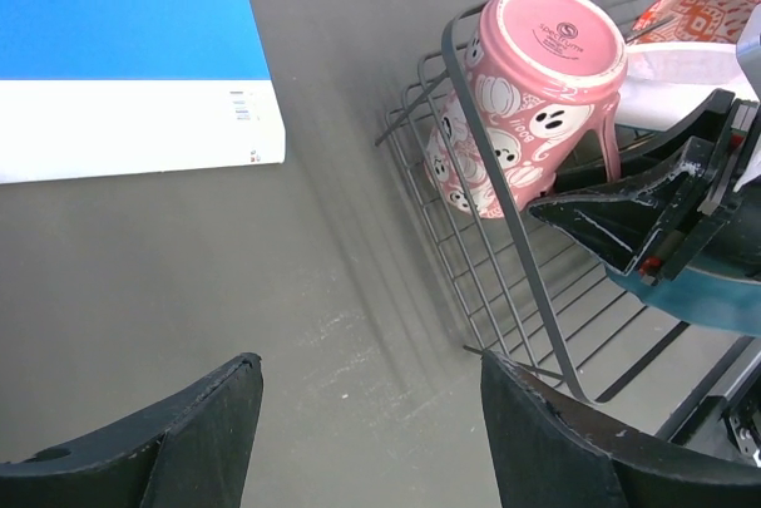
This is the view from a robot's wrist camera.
(1) What is the forward (approach-axis) distance from the jaw tips to the rack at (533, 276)? Tell me briefly.
Solution: 11.5 cm in the pointing direction.
(2) How much more forward travel do the fingers need to be level with the white plate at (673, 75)? Answer in a sentence.
Solution: I'd say 29.9 cm.
(3) Tell me the sideways distance I'd have to cover to line up with the white plate. Answer in a sentence.
Solution: My estimate is 23.6 cm right.
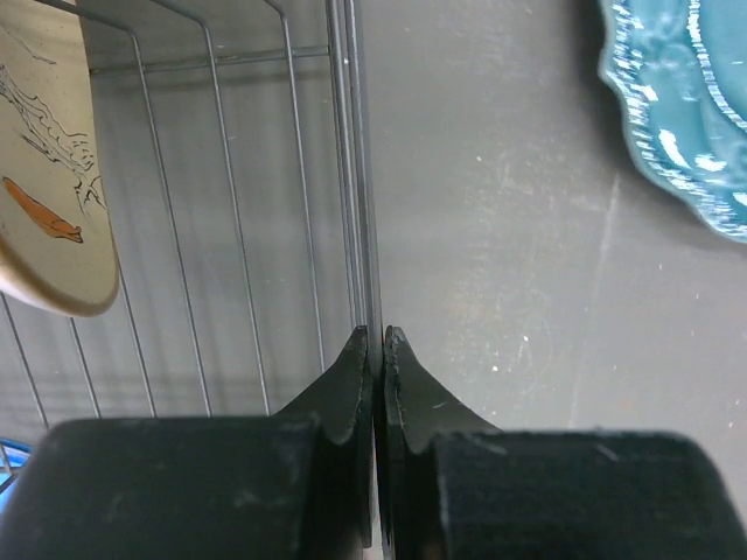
(4) What is the forward (approach-axis) distance from the jaw tips to the teal scalloped plate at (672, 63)? Tell me briefly.
Solution: 8.5 cm in the pointing direction.
(5) How much more forward travel do the fingers need to be level with the dish rack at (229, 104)? Answer in a sentence.
Solution: I'd say 10.0 cm.
(6) Tell me the sideways distance I'd have to cover to line up with the dish rack. Answer in a sentence.
Solution: My estimate is 6.6 cm left.
